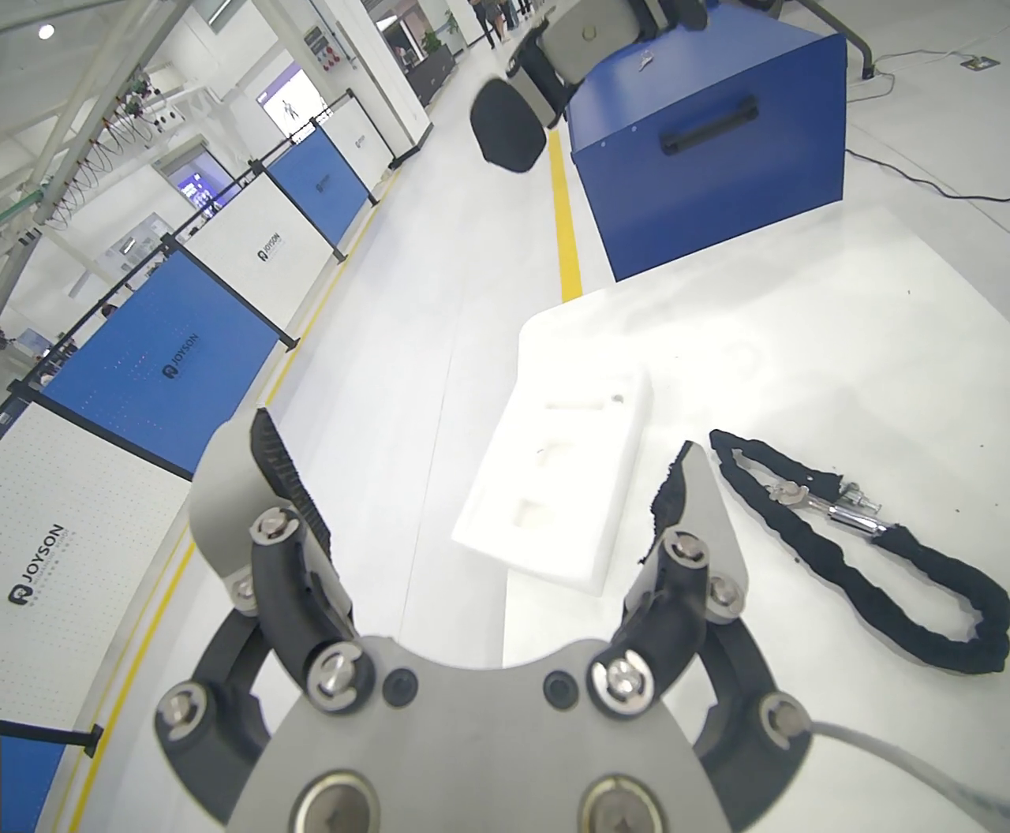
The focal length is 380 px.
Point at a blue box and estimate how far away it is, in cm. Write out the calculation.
Pixel: (710, 143)
Edges: (580, 175), (845, 78)
Span in the image = √((845 - 580)² + (175 - 78)²) = 282 px
Real span ≈ 41.0 cm
Distance from the camera = focal length · real span / span in the image = 380 · 41.0 / 282 = 55.2 cm
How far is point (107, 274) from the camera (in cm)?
425.9
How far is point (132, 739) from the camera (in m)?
1.574
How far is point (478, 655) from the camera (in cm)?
104.7
